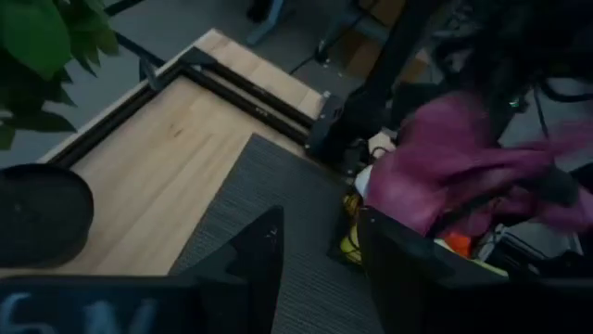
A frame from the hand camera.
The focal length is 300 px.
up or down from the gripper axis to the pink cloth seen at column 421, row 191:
Down.
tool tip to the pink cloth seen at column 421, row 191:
7.5 inches.
